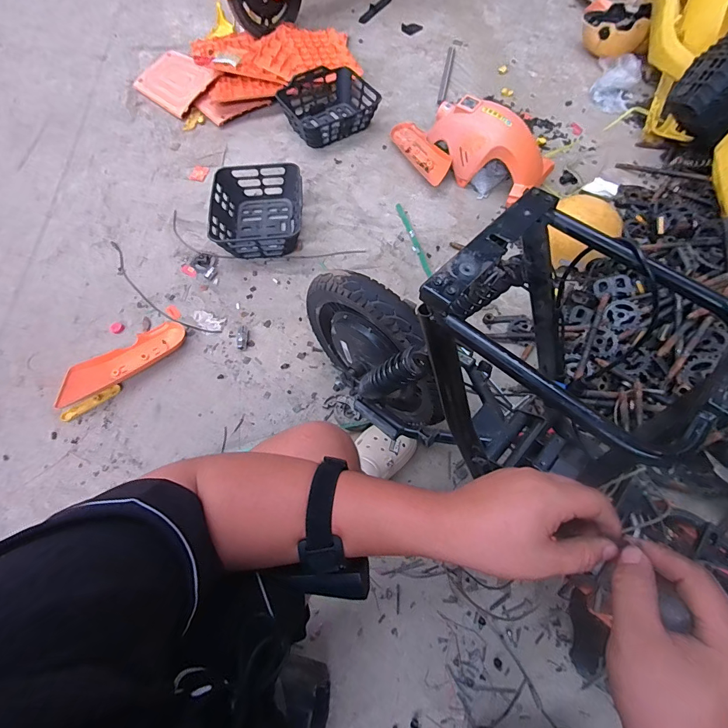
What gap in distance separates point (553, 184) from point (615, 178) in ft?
0.839

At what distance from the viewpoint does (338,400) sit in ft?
3.279

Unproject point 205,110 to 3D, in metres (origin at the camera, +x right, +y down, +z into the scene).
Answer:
(-0.653, -1.047, 1.573)

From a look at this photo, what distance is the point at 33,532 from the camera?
0.734 feet

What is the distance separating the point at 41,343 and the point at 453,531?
129.2cm

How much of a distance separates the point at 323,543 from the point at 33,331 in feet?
4.116

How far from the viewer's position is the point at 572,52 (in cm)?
188.8

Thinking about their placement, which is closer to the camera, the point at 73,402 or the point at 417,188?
the point at 73,402

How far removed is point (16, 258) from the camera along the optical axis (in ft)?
4.037

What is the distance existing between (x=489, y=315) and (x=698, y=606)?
0.956m

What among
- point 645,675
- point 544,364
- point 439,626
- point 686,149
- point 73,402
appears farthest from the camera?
point 686,149

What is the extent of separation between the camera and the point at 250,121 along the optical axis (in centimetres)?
159.7

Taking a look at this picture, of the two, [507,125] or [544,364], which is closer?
[544,364]

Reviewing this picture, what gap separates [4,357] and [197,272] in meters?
0.571

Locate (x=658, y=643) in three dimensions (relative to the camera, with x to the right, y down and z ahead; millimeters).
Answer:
(184, 175, 241)

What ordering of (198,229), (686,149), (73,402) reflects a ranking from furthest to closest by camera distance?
(686,149) > (198,229) > (73,402)

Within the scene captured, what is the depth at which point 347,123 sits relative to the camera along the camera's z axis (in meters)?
1.480

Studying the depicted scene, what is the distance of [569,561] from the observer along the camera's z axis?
28.5 centimetres

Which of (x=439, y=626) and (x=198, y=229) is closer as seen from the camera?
(x=439, y=626)

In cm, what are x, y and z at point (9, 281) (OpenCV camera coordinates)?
(-112.1, -26.1, 119.5)

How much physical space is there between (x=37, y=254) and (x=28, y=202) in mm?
265

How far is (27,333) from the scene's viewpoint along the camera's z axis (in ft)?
3.611

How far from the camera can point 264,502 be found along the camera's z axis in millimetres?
306
